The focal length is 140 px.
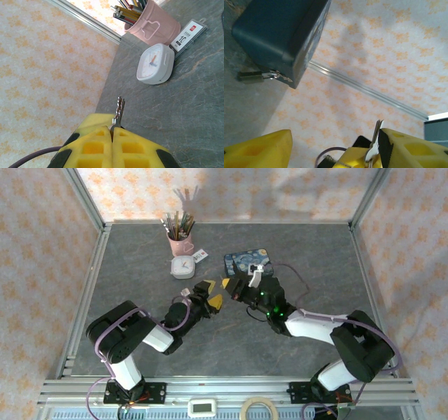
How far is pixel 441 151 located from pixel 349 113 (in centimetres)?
77.3

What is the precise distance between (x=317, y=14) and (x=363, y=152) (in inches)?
6.51

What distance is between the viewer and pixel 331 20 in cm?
56.3

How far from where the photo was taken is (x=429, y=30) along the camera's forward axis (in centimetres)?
47.5

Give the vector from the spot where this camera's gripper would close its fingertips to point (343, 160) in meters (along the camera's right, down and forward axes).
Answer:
(0.008, 0.038, 0.036)

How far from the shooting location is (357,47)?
64.4 cm

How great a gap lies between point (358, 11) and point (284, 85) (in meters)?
0.406

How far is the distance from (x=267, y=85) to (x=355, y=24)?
0.400 meters

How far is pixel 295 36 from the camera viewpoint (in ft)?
0.517

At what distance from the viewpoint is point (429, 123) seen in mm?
1077

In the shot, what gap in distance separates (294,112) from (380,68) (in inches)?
19.90

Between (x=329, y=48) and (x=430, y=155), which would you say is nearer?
(x=430, y=155)

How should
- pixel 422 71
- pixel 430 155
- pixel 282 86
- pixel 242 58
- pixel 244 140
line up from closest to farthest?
pixel 430 155, pixel 242 58, pixel 244 140, pixel 282 86, pixel 422 71

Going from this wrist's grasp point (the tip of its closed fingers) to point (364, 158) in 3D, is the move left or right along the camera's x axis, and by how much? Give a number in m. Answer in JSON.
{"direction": "right", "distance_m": 0.024}

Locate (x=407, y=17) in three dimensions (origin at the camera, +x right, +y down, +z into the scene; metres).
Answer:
(0.250, -0.227, 0.463)

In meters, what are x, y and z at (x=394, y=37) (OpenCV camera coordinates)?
(0.239, -0.185, 0.545)

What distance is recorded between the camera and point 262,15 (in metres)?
0.155

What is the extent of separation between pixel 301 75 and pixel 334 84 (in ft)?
1.911

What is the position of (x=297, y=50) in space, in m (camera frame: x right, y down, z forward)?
(-0.042, -0.038, 0.155)

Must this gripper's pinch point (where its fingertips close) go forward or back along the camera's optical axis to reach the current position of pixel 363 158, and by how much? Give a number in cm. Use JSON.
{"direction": "forward", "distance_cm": 2.5}

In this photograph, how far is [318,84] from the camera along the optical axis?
2.717ft

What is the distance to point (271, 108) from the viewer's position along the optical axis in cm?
53.5

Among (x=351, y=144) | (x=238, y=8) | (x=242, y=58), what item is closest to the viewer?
(x=238, y=8)

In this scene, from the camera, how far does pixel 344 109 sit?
820mm

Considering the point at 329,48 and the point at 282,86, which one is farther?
the point at 329,48

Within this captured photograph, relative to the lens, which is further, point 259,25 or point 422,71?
point 422,71

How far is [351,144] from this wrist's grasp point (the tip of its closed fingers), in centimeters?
73.0
